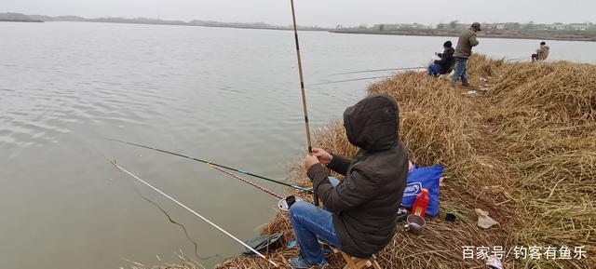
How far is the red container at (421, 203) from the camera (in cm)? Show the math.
Opposite edges: (427, 189), (417, 215)
Actual size ≈ 32.4 cm
Size in pixels = √((427 − 417)² + (215 − 189)²) = 28 px
Focal length ≈ 320 px
Depth = focal length × actual size ÷ size in pixels = 320 × 32.4 ÷ 28 = 370.3 cm
